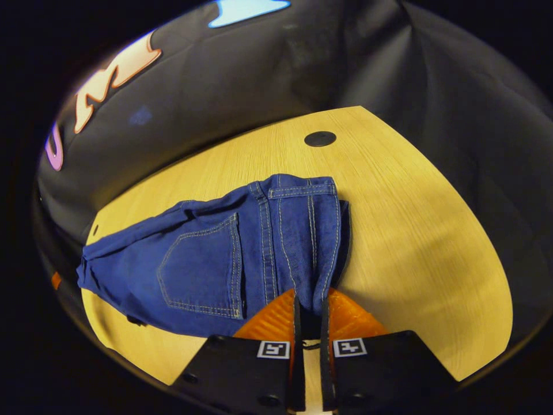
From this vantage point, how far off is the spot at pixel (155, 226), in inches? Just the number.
9.1
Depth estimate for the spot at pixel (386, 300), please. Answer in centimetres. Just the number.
11.8
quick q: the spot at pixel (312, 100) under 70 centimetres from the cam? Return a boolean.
True
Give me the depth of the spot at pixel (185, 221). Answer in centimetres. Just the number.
22.6
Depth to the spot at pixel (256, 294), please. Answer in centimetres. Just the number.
14.5
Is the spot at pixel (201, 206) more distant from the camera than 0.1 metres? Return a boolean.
True
